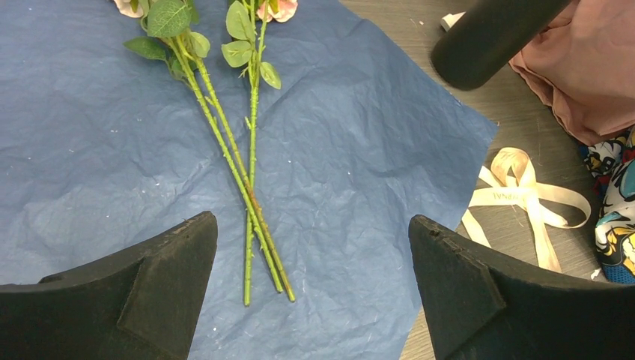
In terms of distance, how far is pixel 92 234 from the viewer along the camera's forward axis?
0.27 m

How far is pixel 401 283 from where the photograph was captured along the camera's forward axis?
1.128 feet

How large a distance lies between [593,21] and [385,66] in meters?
0.29

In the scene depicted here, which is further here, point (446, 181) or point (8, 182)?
point (446, 181)

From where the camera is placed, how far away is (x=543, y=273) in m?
0.08

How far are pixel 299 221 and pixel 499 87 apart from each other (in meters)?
0.43

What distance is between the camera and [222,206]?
0.32m

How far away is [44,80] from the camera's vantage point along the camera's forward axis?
30.7cm

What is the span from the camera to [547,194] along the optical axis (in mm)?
468

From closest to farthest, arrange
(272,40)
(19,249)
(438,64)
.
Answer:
(19,249), (272,40), (438,64)

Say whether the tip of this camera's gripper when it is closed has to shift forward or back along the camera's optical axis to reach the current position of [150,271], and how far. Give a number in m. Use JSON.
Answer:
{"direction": "back", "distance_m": 0.060}

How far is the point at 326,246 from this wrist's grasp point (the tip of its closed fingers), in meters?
0.19

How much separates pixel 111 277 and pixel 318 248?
266 mm

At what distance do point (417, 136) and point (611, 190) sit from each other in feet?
0.95

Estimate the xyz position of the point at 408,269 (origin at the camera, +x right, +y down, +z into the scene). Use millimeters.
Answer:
(99, 95, 352)

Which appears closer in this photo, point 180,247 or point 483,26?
point 180,247

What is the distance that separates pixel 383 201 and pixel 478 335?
11.48 inches

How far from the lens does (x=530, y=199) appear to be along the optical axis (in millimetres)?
444

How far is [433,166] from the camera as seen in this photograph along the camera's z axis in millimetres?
419

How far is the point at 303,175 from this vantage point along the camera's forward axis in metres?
0.36

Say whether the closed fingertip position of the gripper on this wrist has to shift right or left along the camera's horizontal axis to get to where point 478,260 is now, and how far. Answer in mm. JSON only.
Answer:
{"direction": "right", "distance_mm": 47}

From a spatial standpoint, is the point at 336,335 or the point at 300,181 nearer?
the point at 336,335

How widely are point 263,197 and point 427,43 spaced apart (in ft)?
1.26

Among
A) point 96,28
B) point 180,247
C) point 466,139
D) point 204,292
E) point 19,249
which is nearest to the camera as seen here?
point 180,247

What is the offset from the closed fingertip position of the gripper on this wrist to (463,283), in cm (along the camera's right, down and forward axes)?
(4.5, 1.1, -5.6)

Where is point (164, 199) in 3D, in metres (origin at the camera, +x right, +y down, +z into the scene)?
(-0.142, 0.016, 0.300)

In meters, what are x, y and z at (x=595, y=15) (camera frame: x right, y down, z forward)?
(0.385, -0.230, 0.443)
